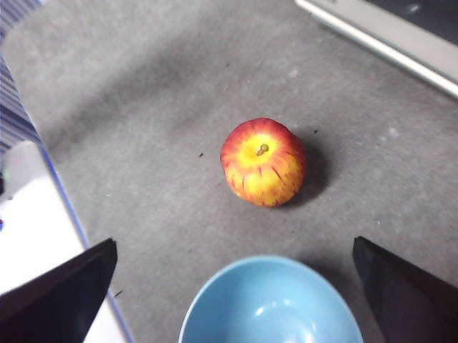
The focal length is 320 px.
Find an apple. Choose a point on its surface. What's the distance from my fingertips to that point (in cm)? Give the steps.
Where the fingertips would meet: at (237, 247), depth ≈ 12.3 cm
Apple: at (262, 162), depth ≈ 25.4 cm
Forward = object depth - fingertip depth = 25.4 - 12.3 = 13.1 cm
Right of the fingertips ≈ 2.1 cm
Down from the fingertips ≈ -3.6 cm
Straight-line distance = √(forward² + right² + down²) = √(13.1² + 2.1² + (-3.6)²) = 13.7 cm
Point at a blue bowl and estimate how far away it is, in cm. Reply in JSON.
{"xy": [271, 304], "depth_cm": 26.3}
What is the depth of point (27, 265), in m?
0.358
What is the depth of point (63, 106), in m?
0.454
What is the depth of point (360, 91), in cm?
32.6
